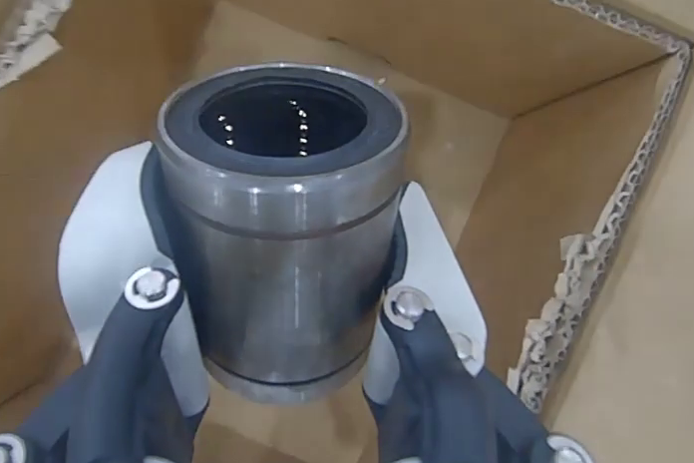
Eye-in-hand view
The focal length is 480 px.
width of the grey metal cylinder in scene (centimeters) = 5.1
est. length of the grey metal cylinder (centimeters) = 8.1
the grey metal cylinder depth estimate (centimeters) = 9.1
